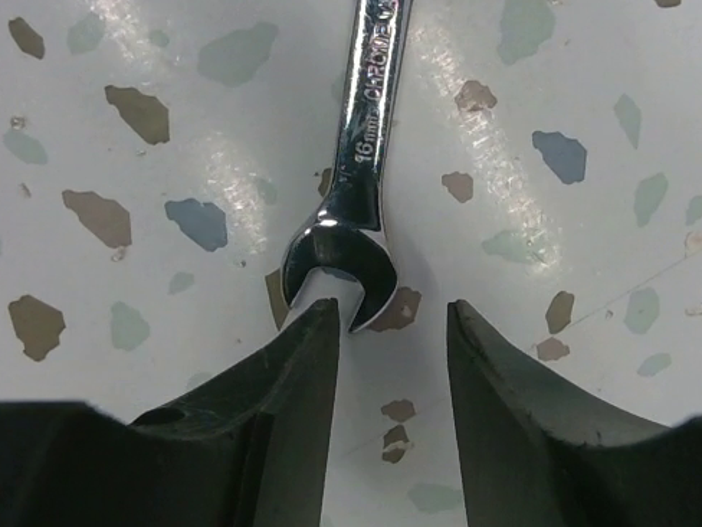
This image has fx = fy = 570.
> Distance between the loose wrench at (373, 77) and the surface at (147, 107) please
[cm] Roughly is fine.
Roughly 6 cm in a straight line.
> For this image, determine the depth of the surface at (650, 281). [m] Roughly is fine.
The depth is 0.17 m.
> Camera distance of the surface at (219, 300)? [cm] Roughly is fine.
That's 17 cm.
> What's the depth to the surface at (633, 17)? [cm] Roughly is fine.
About 14 cm.
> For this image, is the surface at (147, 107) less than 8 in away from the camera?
Yes
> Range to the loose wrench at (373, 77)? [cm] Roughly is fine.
Estimated at 15 cm.
